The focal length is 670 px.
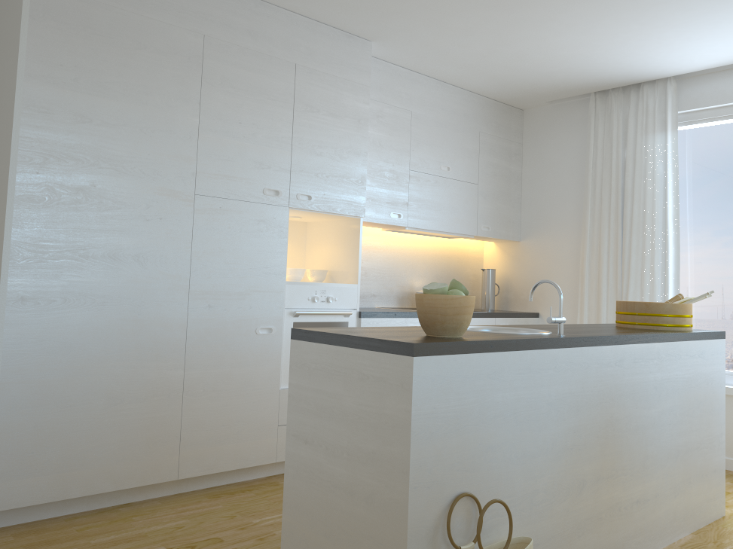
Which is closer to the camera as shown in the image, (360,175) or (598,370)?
(598,370)

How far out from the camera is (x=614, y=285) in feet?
16.5

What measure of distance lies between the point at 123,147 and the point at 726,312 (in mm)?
4012

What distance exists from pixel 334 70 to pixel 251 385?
1.96 meters

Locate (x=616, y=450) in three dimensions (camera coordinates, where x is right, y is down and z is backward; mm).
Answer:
(1017, 715, -2769)

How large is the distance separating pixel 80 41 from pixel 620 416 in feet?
9.52

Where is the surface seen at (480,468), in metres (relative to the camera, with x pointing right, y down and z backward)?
(0.36, 0.61, -2.16)

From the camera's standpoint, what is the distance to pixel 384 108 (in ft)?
15.2

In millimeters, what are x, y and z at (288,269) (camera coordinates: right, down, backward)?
(-496, -30, -4221)

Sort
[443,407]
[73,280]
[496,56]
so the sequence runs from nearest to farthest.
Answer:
[443,407] < [73,280] < [496,56]

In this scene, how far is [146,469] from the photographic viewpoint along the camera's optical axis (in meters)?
3.30

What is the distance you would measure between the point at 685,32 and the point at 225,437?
3543 mm

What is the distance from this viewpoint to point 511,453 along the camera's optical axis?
228 centimetres

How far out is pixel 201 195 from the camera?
3474 millimetres

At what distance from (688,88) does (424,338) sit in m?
3.69

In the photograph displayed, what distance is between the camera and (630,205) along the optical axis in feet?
16.3

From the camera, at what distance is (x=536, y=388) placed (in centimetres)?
238

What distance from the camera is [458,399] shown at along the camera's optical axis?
2087 mm

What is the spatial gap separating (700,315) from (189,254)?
354 centimetres

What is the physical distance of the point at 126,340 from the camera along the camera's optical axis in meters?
3.21

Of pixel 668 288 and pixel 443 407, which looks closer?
pixel 443 407

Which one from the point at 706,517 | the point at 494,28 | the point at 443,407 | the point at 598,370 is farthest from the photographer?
the point at 494,28

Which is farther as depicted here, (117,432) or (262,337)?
(262,337)
